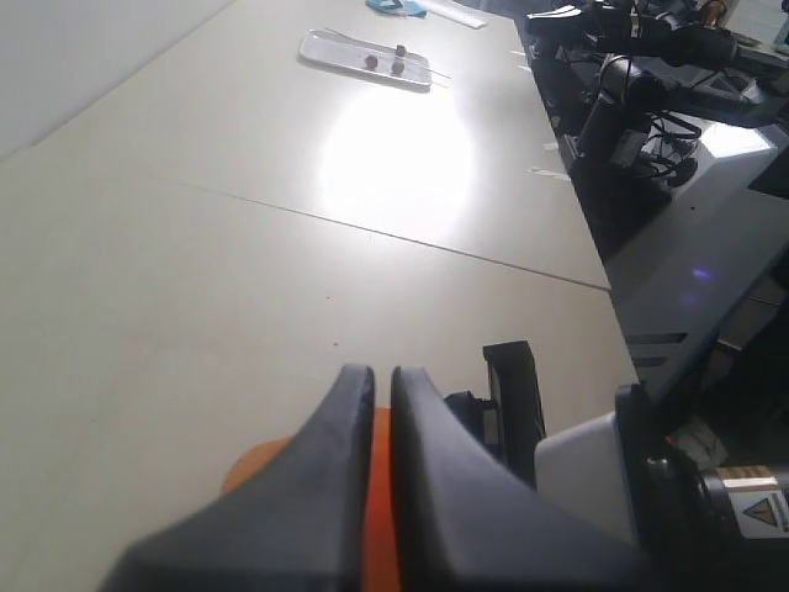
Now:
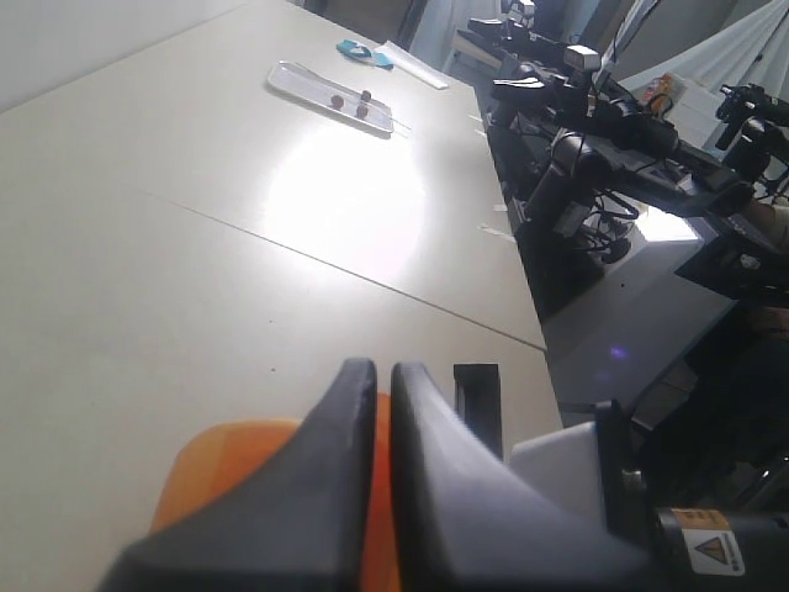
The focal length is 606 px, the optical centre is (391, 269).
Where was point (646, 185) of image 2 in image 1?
[706, 100]
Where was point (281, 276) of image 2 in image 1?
[334, 251]
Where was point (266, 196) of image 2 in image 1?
[311, 173]
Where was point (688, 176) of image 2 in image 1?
[753, 83]
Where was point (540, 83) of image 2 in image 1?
[577, 10]
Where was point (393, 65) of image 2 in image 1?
[426, 12]
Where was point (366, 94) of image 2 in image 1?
[401, 48]
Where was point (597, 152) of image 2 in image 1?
[648, 73]
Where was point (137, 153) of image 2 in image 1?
[184, 149]
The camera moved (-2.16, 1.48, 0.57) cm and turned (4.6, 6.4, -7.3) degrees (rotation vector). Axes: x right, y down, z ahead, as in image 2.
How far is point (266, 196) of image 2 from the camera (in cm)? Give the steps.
In image 1: (311, 173)
Lens distortion: small
With the camera's turn undone = (311, 173) rotated by (-4.6, -6.4, 7.3) degrees = (252, 207)
Parallax in x = 252 - 266 = -14 px
Pixels from centre = 252 - 391 = -139 px
Depth = (focal length * move right - pixels from centre * move ahead) / parallax = (606 * (-2.16) - (-139) * 0.57) / (-14) = (-1308.96 - (-79.23)) / (-14) = -1229.73 / (-14) = 87.8 cm
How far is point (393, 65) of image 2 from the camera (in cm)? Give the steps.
In image 1: (426, 12)
Lens distortion: small
With the camera's turn undone = (426, 12) rotated by (-4.6, -6.4, 7.3) degrees = (387, 70)
Parallax in x = 387 - 393 = -6 px, too small to triangulate
Estimated depth ≈ 187.6 cm
